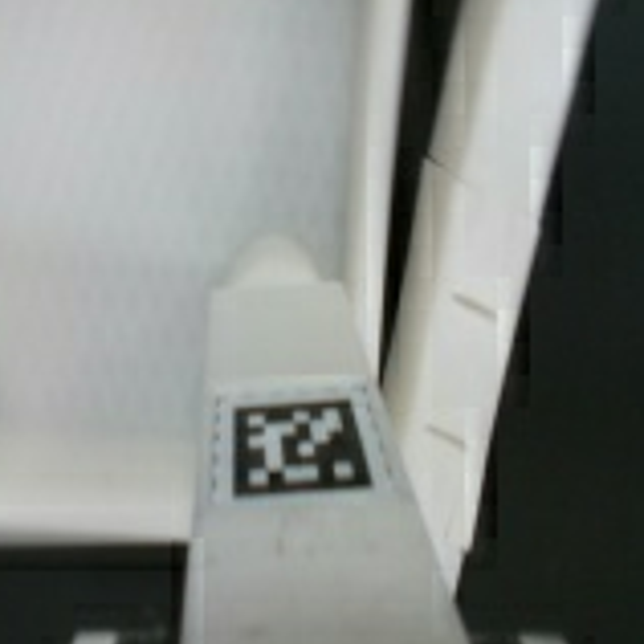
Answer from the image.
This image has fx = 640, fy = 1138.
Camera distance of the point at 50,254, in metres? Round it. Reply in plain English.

The point at 50,254 is at a depth of 0.18m.

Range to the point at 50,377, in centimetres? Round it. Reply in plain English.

The point at 50,377 is at a depth of 18cm.

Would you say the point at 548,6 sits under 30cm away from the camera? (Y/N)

Y.

